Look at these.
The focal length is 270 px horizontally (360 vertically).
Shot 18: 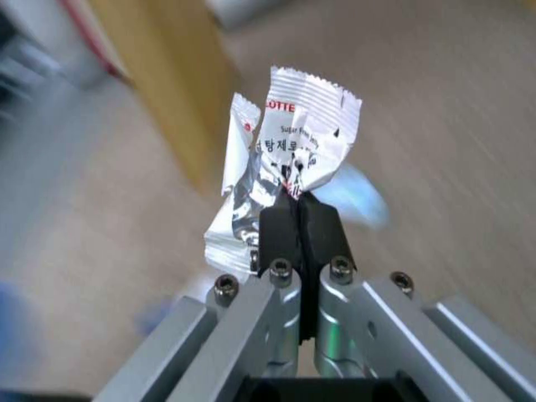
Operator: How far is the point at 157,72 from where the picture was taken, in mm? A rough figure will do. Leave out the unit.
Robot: 472
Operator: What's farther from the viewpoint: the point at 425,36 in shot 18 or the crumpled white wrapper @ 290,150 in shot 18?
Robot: point at 425,36 in shot 18
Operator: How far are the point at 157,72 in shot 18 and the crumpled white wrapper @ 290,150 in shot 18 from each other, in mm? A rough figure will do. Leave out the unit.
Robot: 412
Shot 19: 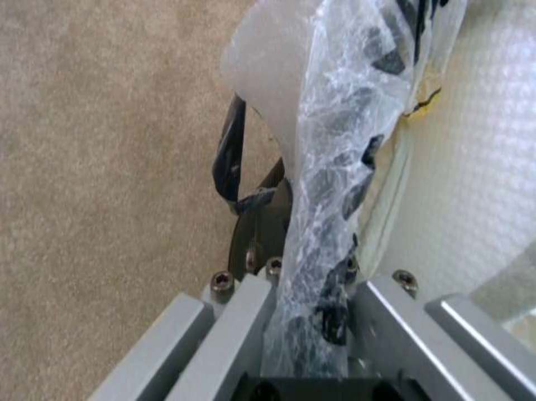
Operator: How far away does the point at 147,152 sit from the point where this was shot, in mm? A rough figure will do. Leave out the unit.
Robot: 375
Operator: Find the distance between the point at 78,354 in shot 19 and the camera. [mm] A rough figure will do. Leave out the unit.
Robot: 287
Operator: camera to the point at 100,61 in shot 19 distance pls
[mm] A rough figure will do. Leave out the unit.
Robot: 399
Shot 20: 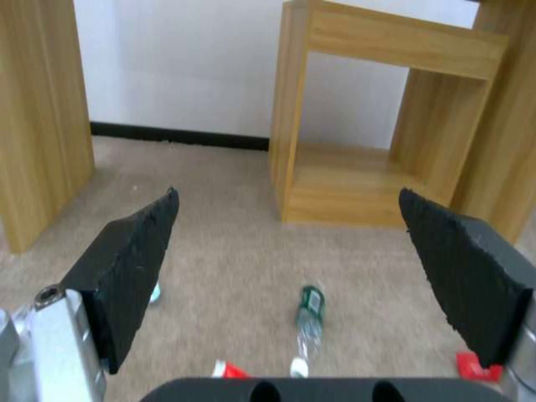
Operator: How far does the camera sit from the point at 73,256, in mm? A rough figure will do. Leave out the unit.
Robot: 630
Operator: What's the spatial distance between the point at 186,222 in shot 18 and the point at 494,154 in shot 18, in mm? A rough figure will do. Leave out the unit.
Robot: 488
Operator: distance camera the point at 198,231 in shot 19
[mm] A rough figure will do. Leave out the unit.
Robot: 359
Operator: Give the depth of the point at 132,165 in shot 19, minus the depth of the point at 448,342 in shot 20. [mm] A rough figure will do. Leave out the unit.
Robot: -219
